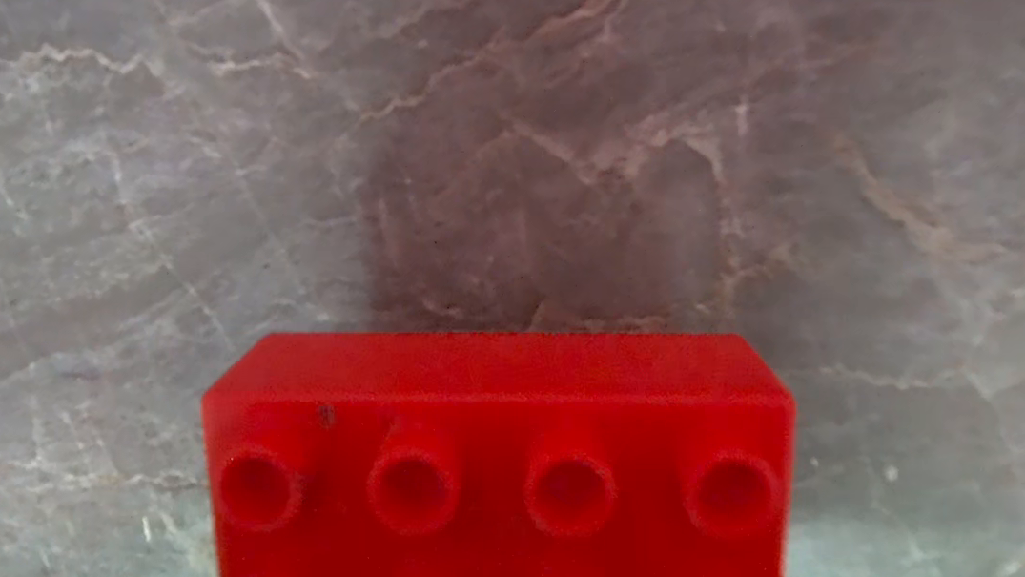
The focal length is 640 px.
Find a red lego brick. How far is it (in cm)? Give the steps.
Location: (504, 510)
Endpoints: (221, 572), (781, 572)
Span in the image = 781 - 221 = 560 px
Actual span ≈ 6.3 cm
Depth = focal length × actual span / span in the image = 640 × 6.3 / 560 = 7.2 cm
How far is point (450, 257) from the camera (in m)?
0.105
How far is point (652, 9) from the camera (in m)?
0.096
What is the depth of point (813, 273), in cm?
10.1
